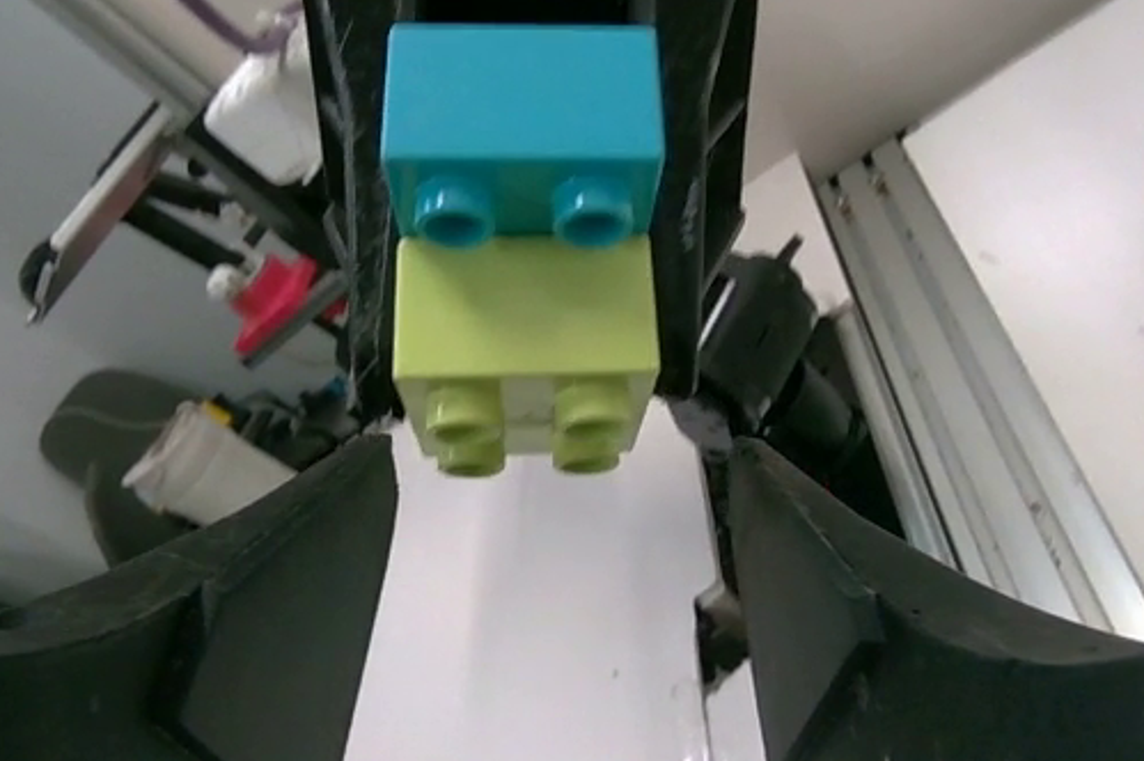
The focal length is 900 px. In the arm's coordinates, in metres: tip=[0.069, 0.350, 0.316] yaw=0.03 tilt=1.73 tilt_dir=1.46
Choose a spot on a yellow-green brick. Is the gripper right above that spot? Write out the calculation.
Yellow-green brick: at (523, 333)
Where the gripper would land: (558, 459)
Gap right in the image ≈ 0.026 m, ignoring height (the point only appears left of the landing spot because of the viewpoint)
Gap up in the image ≈ -0.021 m, ignoring height (the point only appears above the landing spot because of the viewpoint)
Image right, in the arm's axes = (cos(yaw), sin(yaw)) = (cos(0.03), sin(0.03)) = (1.000, 0.030)
Image up, in the arm's axes = (-sin(yaw), cos(yaw)) = (-0.030, 1.000)
Move = gap right × image right + gap up × image up = 0.026 × (1.000, 0.030) + (-0.021) × (-0.030, 1.000) = (0.027, -0.020) m
New position = tip + move = (0.069, 0.350) + (0.027, -0.020) = (0.096, 0.330) m
Length of the move = √(0.027² + (-0.020)²) = 0.034 m
Lined up (within 0.02 m)? 0.034 ≥ 0.02, so no
